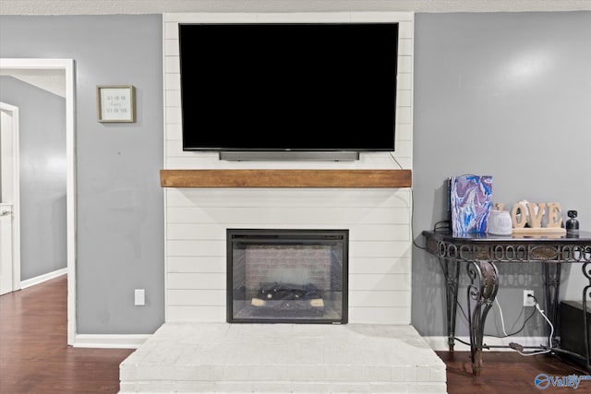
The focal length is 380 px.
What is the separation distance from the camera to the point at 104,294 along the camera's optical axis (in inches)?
105

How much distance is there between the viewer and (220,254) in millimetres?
2652

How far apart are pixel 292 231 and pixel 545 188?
68.9 inches

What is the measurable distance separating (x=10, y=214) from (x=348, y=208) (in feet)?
12.5

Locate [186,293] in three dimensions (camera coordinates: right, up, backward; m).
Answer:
(-0.76, -0.67, -2.64)

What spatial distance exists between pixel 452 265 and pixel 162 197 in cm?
205

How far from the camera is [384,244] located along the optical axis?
104 inches

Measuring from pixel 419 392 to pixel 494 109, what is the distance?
6.14 ft

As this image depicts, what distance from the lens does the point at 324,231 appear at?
2.65m

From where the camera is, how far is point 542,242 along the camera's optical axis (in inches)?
84.7

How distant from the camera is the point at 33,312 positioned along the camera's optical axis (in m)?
3.36

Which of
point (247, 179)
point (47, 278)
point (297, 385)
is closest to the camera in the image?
point (297, 385)

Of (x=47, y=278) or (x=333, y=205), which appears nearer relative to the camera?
(x=333, y=205)

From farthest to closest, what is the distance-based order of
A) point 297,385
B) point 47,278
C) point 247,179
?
point 47,278 > point 247,179 > point 297,385

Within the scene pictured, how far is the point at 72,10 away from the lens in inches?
102

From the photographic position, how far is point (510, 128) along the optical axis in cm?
261

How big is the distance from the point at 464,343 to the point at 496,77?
1.81 metres

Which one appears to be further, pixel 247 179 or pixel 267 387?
pixel 247 179

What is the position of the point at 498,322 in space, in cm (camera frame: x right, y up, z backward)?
(140, -87, -264)

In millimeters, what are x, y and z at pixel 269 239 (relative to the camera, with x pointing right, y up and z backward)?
(-183, -295, -2650)

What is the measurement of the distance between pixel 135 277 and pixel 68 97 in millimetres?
1334

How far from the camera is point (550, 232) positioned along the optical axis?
2.43m

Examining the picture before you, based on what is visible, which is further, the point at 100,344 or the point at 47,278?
the point at 47,278
